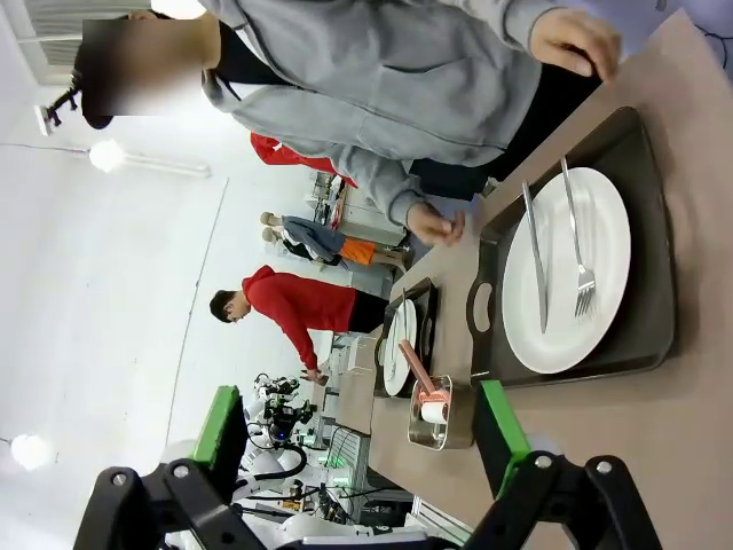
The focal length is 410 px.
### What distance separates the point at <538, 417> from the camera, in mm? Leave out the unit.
477

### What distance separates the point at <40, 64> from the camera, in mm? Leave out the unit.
3408

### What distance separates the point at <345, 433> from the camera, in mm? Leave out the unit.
2519

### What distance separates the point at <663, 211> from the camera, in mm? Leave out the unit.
331

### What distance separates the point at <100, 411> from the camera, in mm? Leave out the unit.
4143

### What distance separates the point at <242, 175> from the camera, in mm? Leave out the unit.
5504

